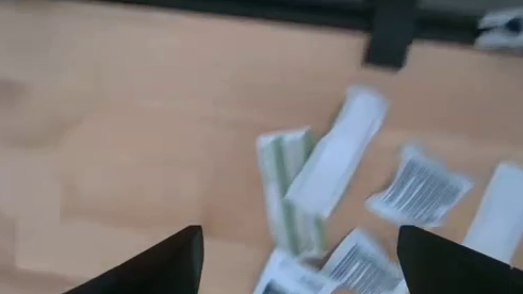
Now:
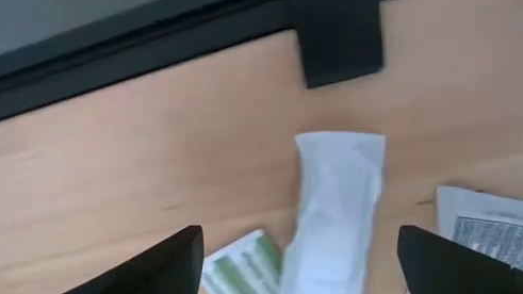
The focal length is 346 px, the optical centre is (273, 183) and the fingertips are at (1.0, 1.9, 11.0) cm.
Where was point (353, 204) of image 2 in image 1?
[359, 133]
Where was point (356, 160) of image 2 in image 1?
[371, 109]
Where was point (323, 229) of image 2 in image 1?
[340, 140]
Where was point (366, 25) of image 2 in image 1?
[403, 43]
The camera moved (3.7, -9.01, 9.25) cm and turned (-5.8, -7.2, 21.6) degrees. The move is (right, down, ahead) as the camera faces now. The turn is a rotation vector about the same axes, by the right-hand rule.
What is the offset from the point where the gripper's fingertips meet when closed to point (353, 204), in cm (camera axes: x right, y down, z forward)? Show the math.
Match in image 1: (359, 133)
Lens distortion: small
Without the rotation = (359, 133) rotated by (5.8, 7.2, -21.6) degrees = (375, 56)
Parallax in y = 56 − 204 = -148 px
Pixels from centre = 56 − 183 = -127 px
Depth = (focal length × move down − pixels from centre × move ahead) ÷ parallax = (346 × (-9.01) − (-127) × 9.25) ÷ (-148) = (-3117.46 − (-1174.75)) ÷ (-148) = -1942.71 ÷ (-148) = 13.1 cm
Right of the camera = (x − centre x) × depth ÷ focal length = (353 − 273) × 13.1 ÷ 346 = 3.0 cm
Down from the camera = (y − centre y) × depth ÷ focal length = (204 − 183) × 13.1 ÷ 346 = 0.8 cm
Offset = (right, down, depth) − fingertips = (3.0, 0.8, 13.1) − (1.0, 1.9, 11.0) = (2.0, -1.1, 2.1) cm
Is that point where the fingertips would close? no
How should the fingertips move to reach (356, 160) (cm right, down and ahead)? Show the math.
Match in image 1: (371, 109)
Lens distortion: small
Without the rotation = (371, 109) rotated by (5.8, 7.2, -21.6) degrees = (379, 26)
Parallax in y = 26 − 160 = -134 px
Pixels from centre = 26 − 183 = -157 px
Depth = (focal length × move down − pixels from centre × move ahead) ÷ parallax = (346 × (-9.01) − (-157) × 9.25) ÷ (-134) = (-3117.46 − (-1452.25)) ÷ (-134) = -1665.21 ÷ (-134) = 12.4 cm
Right of the camera = (x − centre x) × depth ÷ focal length = (356 − 273) × 12.4 ÷ 346 = 3.0 cm
Down from the camera = (y − centre y) × depth ÷ focal length = (160 − 183) × 12.4 ÷ 346 = -0.8 cm
Offset = (right, down, depth) − fingertips = (3.0, -0.8, 12.4) − (1.0, 1.9, 11.0) = (2.0, -2.7, 1.4) cm
Is that point where the fingertips would close? no
